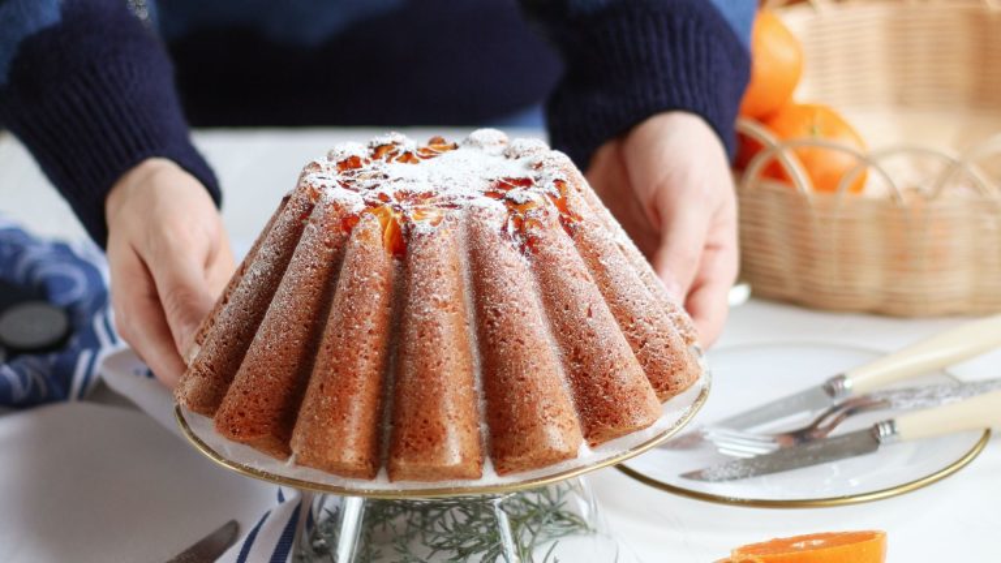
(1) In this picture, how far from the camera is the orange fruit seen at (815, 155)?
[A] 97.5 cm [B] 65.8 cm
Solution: A
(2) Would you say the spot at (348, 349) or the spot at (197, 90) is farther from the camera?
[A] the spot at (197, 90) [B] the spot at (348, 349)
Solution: A
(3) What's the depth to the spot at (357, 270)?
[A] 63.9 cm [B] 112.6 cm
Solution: A
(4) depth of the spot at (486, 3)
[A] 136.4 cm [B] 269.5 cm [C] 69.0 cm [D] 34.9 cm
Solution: A
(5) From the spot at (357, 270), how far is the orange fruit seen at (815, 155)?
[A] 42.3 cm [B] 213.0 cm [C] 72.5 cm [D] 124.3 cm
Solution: A
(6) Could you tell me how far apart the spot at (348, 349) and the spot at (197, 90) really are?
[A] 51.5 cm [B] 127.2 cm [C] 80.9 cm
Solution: C
